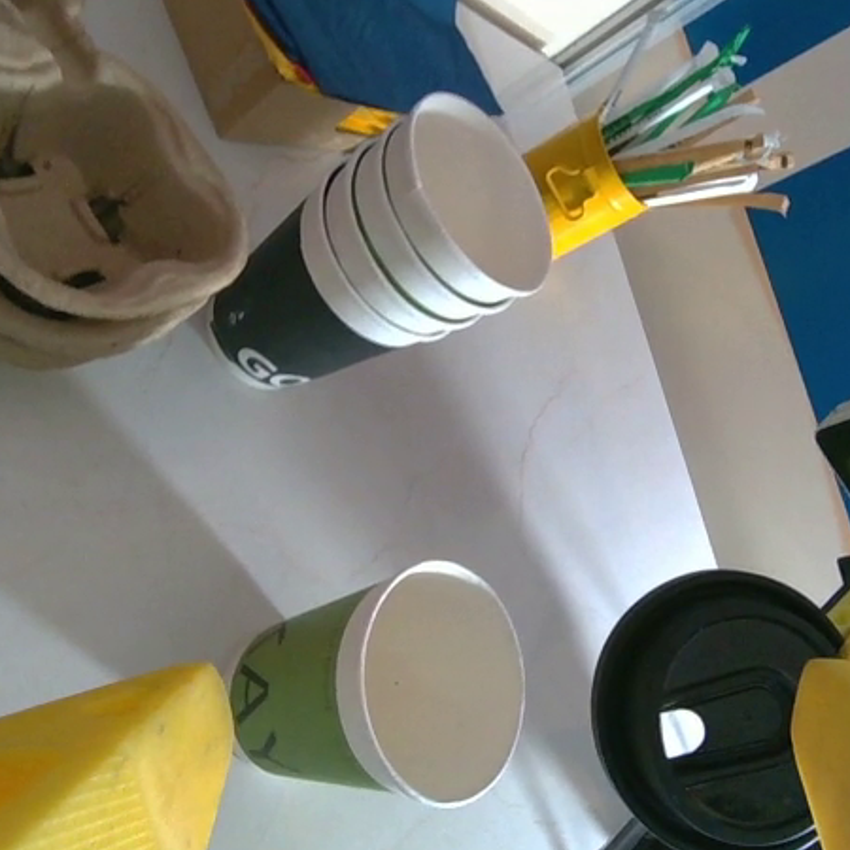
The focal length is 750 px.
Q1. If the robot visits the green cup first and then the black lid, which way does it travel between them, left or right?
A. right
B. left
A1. A

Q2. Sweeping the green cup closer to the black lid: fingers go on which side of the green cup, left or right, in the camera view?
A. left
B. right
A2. A

